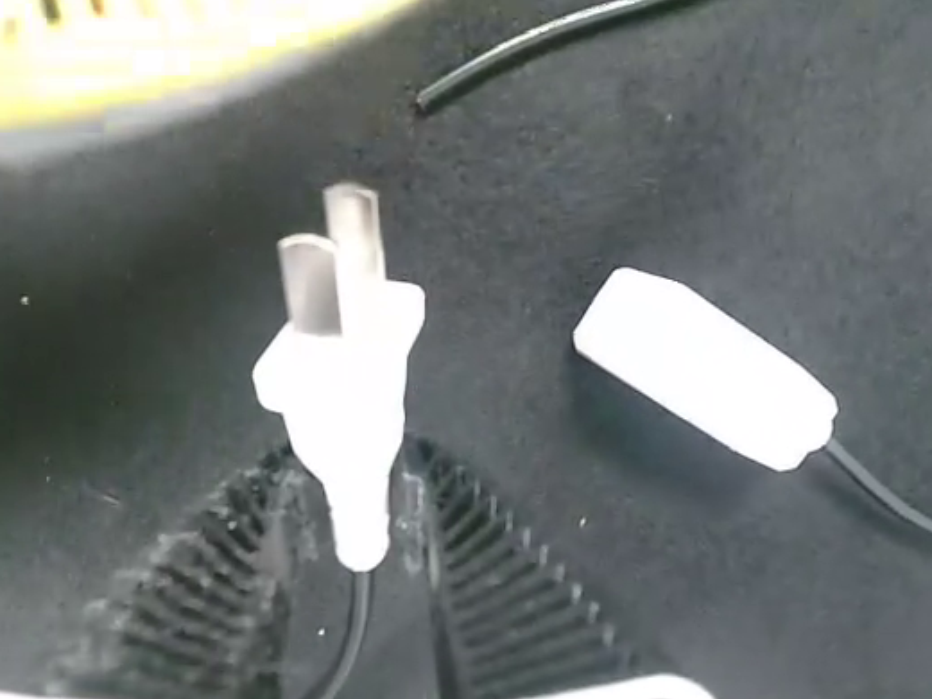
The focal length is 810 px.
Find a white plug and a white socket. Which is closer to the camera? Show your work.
White plug: at (337, 373), depth ≈ 11.0 cm
White socket: at (703, 370), depth ≈ 15.6 cm
Compare the depths: 11.0 < 15.6
Answer: white plug
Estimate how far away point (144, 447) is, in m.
0.185
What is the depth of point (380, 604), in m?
0.194
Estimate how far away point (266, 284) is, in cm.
17.9
